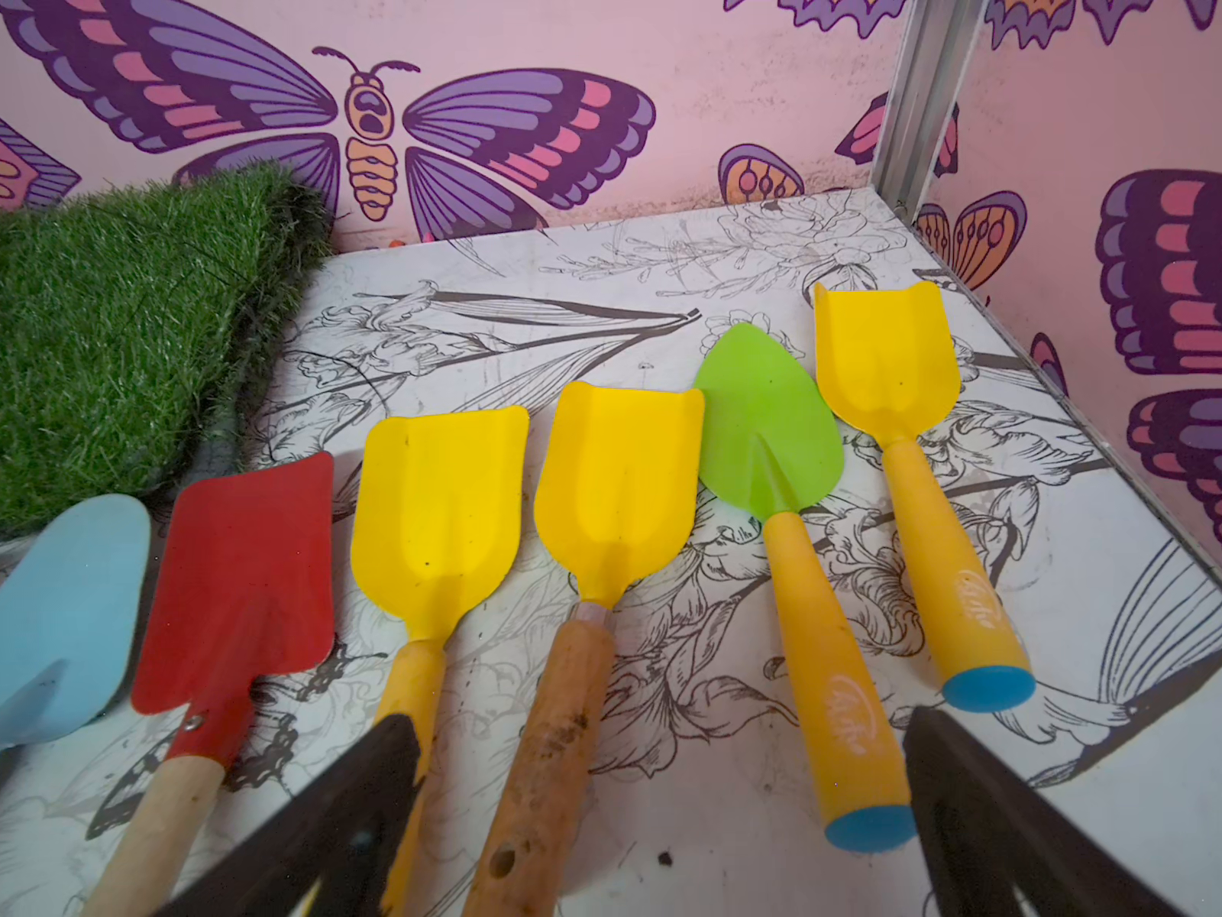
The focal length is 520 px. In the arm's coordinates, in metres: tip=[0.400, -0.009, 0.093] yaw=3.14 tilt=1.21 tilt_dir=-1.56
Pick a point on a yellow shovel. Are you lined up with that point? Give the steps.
Yellow shovel: pixel (438, 523)
Spot straight below the gripper: (673, 830)
Gap right in the picture: about -0.098 m
Gap up in the picture: about 0.098 m
Picture right, in the arm's axes = (cos(yaw), sin(yaw)) = (cos(3.14), sin(3.14)) = (-1.000, 0.002)
Picture up, in the arm's axes = (-sin(yaw), cos(yaw)) = (-0.002, -1.000)
Move = gap right * picture right + gap up * picture up = -0.098 * (-1.000, 0.002) + 0.098 * (-0.002, -1.000) = (0.098, -0.098) m
Target = tip + move = (0.400, -0.009) + (0.098, -0.098) = (0.498, -0.107) m
Length of the move = sqrt(0.098^2 + (-0.098)^2) = 0.139 m
Lined up (within 0.02 m)? 0.139 >= 0.02, so no
